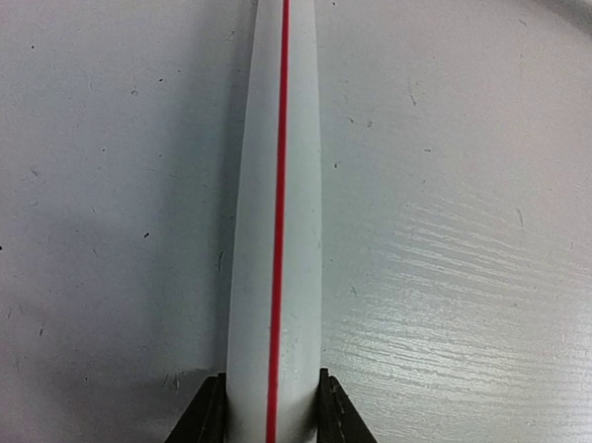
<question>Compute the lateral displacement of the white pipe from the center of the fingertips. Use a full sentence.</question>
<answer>The arm's lateral step to align the jaws with the white pipe is 0.007 m to the left.</answer>
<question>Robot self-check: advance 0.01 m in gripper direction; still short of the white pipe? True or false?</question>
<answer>True</answer>
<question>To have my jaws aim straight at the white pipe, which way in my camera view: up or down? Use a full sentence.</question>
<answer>To line up on the white pipe, the camera view shows the gripper should go up.</answer>
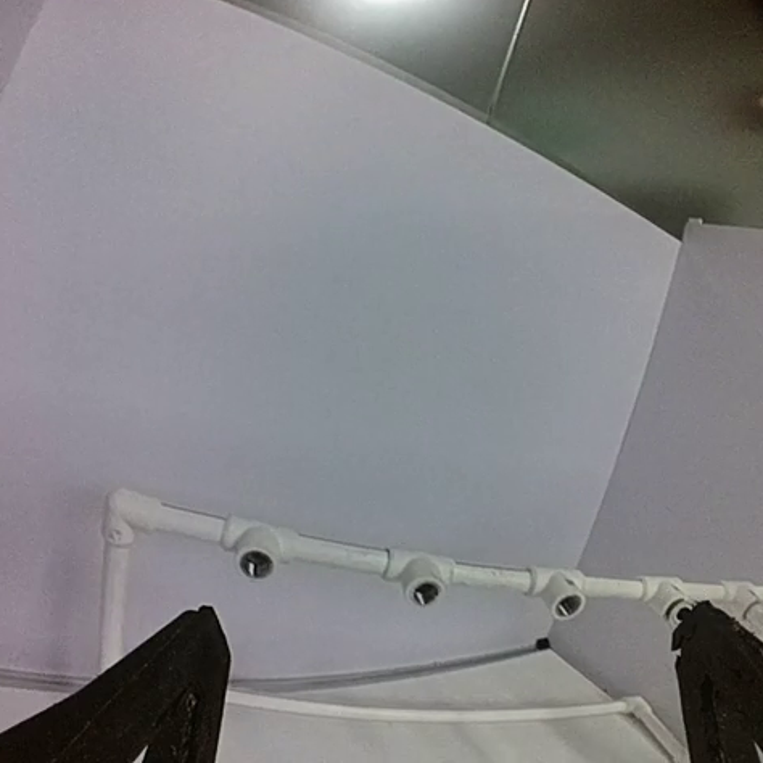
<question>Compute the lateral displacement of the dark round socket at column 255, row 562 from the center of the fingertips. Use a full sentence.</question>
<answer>The arm's lateral step to align the jaws with the dark round socket at column 255, row 562 is 0.168 m to the left.</answer>
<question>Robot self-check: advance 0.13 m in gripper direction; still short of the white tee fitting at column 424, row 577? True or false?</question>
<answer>True</answer>
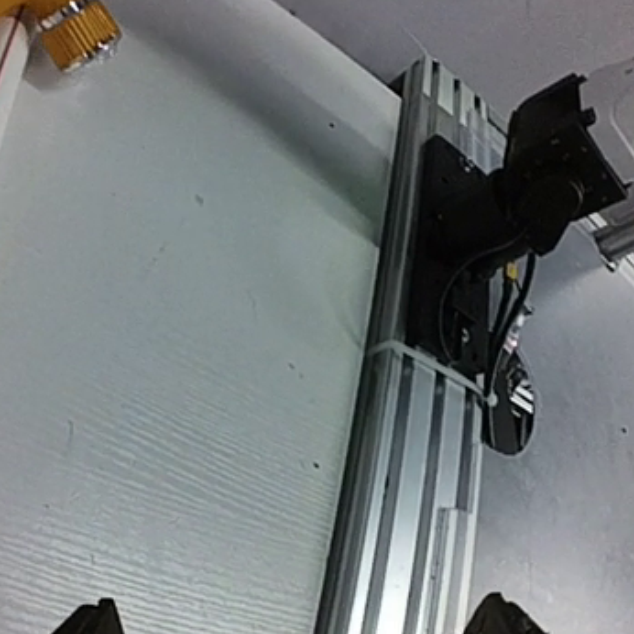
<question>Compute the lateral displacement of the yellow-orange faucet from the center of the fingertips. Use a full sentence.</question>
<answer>The arm's lateral step to align the jaws with the yellow-orange faucet is 0.119 m to the left.</answer>
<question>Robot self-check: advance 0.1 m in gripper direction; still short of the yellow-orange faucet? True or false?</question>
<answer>True</answer>
